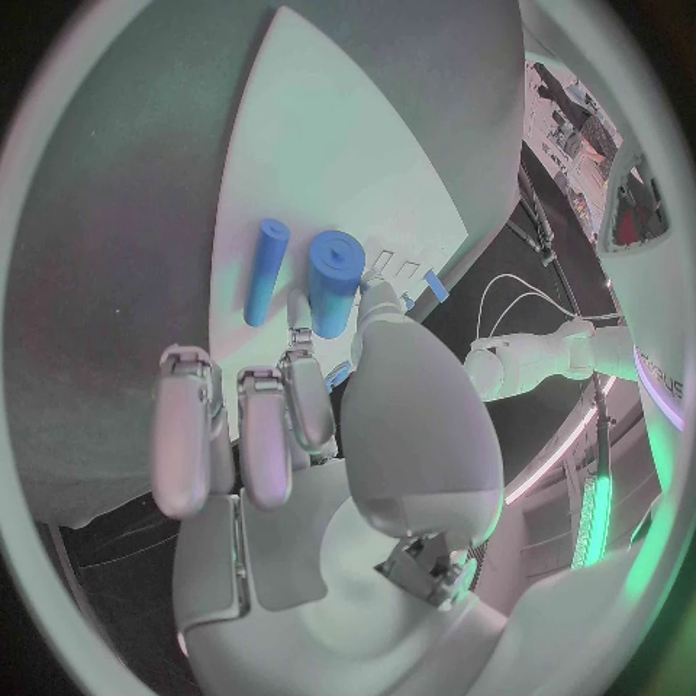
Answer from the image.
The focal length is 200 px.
Going straight from the thin blue peg near 266,270 to the surface at 321,273 covers 2.9 centimeters.
Going straight from the surface at 350,203 to the surface at 264,177 covers 5.4 centimeters.
Going straight from the surface at 353,195 to the surface at 456,173 covers 12.6 centimeters.
Going straight from the surface at 196,335 to the surface at 416,171 covers 17.0 centimeters.
Seen from the camera, the surface at 196,335 lies at a depth of 10.2 centimeters.
The camera depth at the thin blue peg near 266,270 is 8.3 centimeters.
